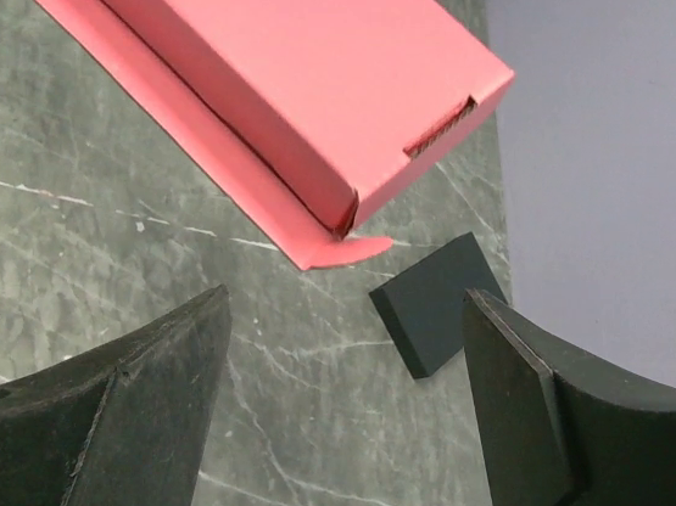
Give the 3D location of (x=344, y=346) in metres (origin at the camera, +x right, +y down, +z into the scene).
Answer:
(0.006, 0.088, 0.504)

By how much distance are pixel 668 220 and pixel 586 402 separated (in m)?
0.548

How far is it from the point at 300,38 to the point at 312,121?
30mm

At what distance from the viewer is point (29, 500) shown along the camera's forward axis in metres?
0.065

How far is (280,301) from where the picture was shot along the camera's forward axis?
48.0cm

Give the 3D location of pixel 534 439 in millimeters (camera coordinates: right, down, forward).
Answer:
(32, 31, 86)

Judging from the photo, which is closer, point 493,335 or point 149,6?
point 493,335

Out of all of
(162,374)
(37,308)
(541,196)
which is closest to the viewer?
(162,374)

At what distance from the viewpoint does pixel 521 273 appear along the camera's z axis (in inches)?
26.12

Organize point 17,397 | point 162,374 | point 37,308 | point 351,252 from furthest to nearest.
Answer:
point 37,308 > point 351,252 > point 162,374 > point 17,397

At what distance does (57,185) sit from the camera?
1.329ft

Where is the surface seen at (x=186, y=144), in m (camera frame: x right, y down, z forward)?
(-0.046, -0.033, 0.163)

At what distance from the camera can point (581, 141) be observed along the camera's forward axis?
0.631 meters

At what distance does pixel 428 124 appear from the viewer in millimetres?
157

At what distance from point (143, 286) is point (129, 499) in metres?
0.349

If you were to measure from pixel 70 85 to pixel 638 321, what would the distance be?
1.869 feet

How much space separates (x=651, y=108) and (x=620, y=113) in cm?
3.7

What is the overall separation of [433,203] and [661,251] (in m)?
0.249

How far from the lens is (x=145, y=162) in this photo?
447 millimetres

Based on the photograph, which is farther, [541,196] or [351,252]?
[541,196]

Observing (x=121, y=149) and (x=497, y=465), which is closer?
(x=497, y=465)

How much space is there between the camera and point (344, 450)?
474 mm

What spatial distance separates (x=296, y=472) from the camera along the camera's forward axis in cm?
44.5
